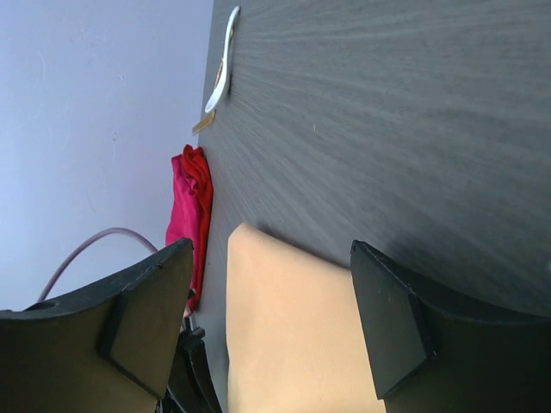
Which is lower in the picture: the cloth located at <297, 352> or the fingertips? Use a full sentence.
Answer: In the picture, the cloth located at <297, 352> appears lower than the fingertips.
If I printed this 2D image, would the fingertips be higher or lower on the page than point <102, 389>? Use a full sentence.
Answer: In the 2D image, the fingertips appear higher than point <102, 389>.
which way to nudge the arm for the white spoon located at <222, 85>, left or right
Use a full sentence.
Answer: Relative to my fingers, the white spoon located at <222, 85> is on my left.
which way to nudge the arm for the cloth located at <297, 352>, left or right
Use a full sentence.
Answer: Relative to my fingers, the cloth located at <297, 352> is on my right.
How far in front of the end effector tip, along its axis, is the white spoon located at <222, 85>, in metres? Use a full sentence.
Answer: In the gripper's forward direction, the gap from the tips to the white spoon located at <222, 85> measures 0.32 m.
